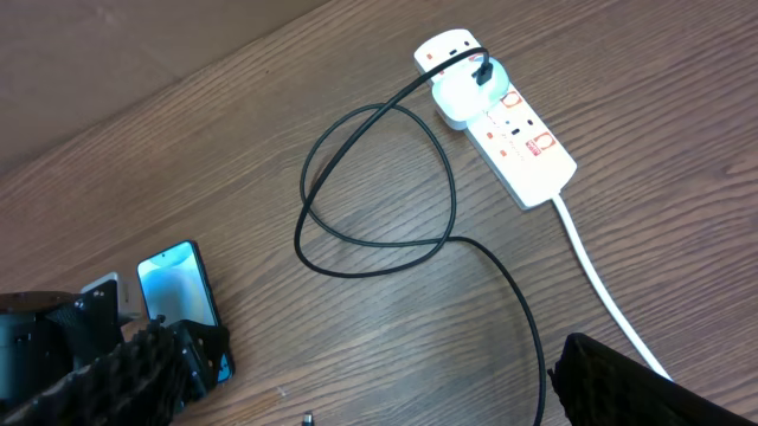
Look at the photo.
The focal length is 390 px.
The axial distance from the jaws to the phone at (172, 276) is 0.27 meters.
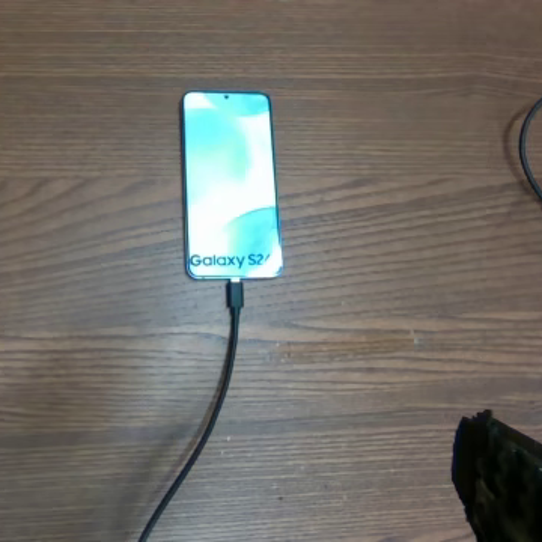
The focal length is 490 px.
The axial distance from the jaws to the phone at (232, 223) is 0.29 meters.
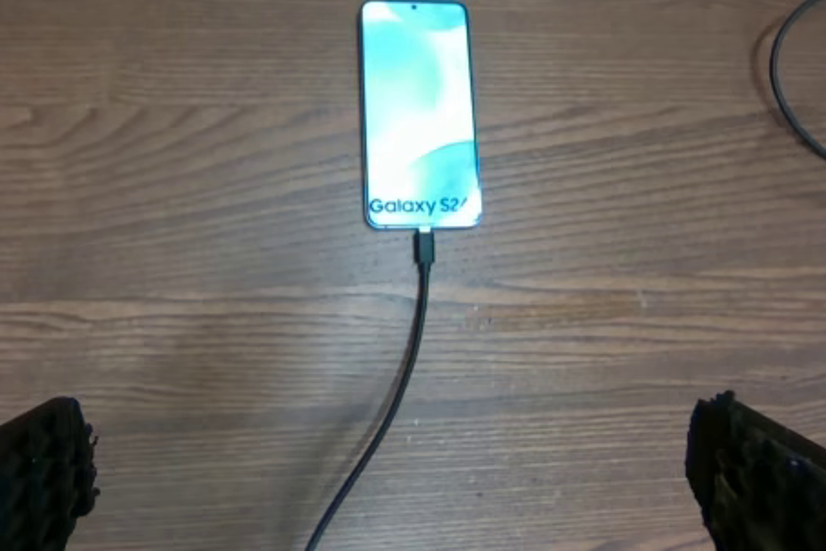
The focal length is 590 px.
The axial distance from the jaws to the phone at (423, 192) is 0.28 meters.
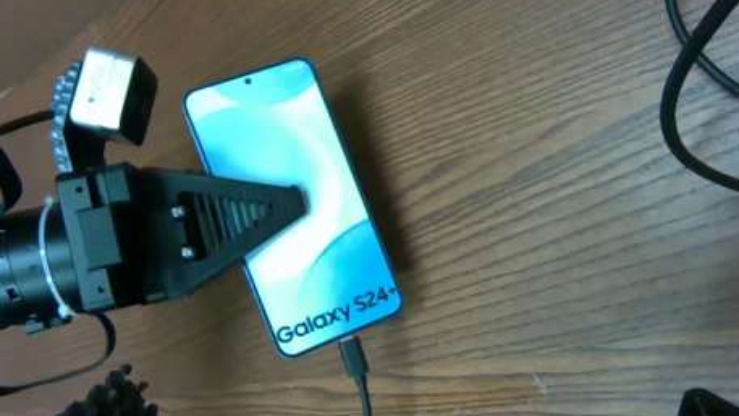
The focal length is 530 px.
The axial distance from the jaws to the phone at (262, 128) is 0.22 meters.
